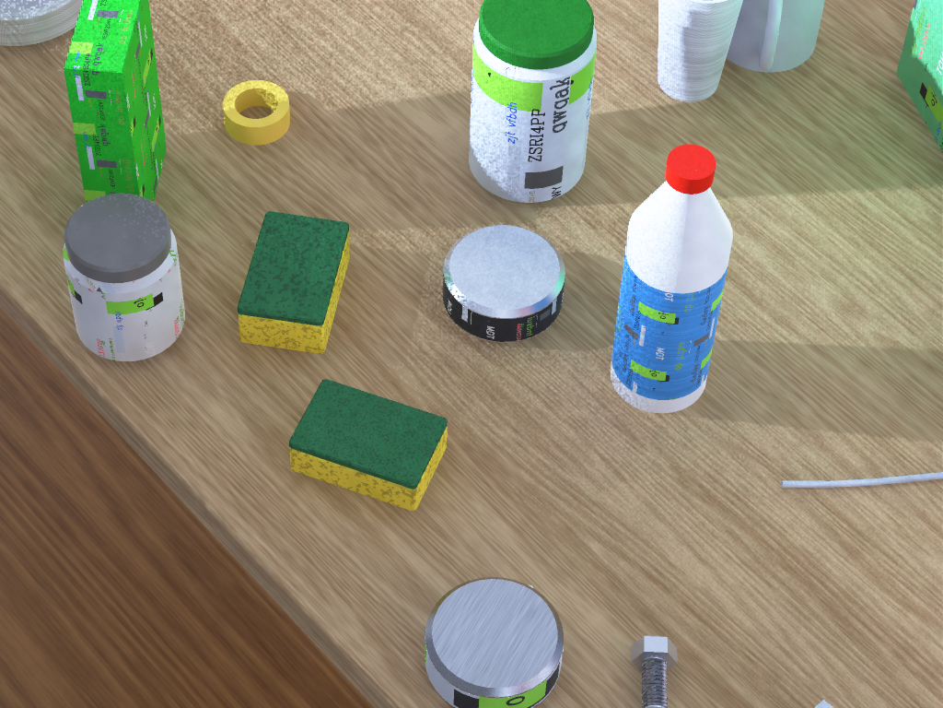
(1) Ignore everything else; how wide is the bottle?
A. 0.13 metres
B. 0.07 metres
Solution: B
